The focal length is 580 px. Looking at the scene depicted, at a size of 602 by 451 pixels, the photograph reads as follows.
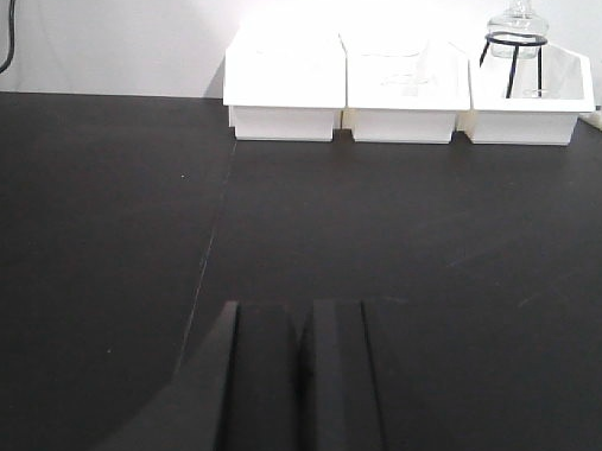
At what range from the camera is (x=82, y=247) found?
19.31 inches

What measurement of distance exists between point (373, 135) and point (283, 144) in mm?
118

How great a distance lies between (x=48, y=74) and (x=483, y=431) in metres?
0.829

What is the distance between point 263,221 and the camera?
0.547 m

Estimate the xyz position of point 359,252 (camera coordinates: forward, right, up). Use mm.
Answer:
(501, 49, -23)

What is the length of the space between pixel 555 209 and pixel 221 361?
56.3 cm

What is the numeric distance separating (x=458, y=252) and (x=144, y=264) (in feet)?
0.862

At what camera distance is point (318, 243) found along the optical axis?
512mm

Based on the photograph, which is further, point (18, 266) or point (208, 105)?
point (208, 105)

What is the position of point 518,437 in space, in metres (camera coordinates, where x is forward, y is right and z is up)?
(0.327, 0.117, -0.114)

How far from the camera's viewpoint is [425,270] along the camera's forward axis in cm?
47.8

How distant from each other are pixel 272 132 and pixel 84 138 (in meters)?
0.234

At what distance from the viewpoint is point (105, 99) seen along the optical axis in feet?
2.915

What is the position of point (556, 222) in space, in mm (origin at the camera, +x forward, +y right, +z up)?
(562, 242, 3)

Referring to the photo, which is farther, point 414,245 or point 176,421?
point 414,245

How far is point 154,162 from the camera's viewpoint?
0.673 m

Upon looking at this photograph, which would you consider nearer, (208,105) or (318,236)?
(318,236)

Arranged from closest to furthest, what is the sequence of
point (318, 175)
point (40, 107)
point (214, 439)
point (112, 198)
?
point (214, 439), point (112, 198), point (318, 175), point (40, 107)

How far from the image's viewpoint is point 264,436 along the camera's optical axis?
0.082 m

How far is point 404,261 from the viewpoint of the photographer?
0.489 m

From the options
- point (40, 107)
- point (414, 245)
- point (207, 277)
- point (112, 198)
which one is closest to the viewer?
point (207, 277)

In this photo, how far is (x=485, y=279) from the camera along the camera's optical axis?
1.533 feet

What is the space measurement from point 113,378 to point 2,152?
43.7 cm
